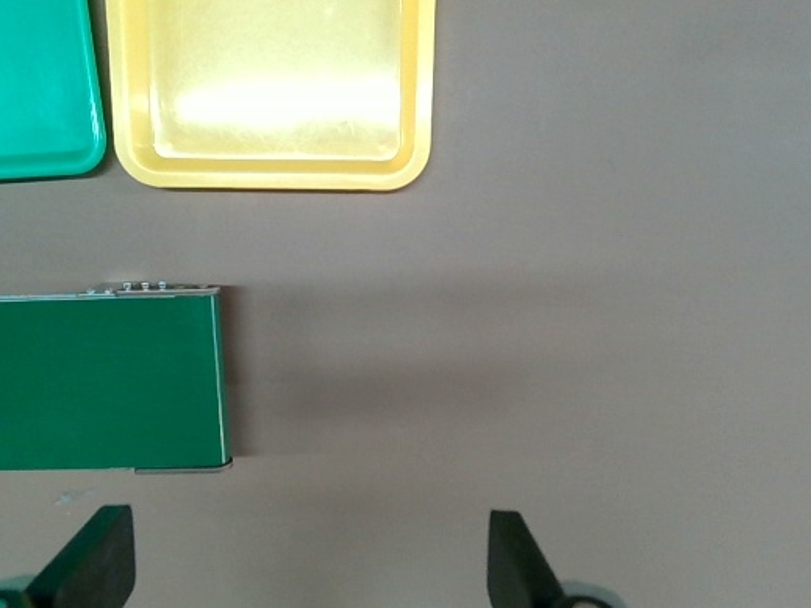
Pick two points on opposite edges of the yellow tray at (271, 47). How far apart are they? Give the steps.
Real size ~ 26.3 cm
Edge pixels: (111, 58), (432, 58)
Apparent size = 432 - 111 = 321 px
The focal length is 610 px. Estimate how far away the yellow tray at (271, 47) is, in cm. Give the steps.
Depth = focal length * real size / apparent size = 610 * 26.3 / 321 = 50.0 cm
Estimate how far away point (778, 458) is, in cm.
58.9
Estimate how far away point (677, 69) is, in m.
0.519
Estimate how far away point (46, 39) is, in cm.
51.3
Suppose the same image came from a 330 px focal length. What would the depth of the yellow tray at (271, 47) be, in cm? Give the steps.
Depth = focal length * real size / apparent size = 330 * 26.3 / 321 = 27.0 cm
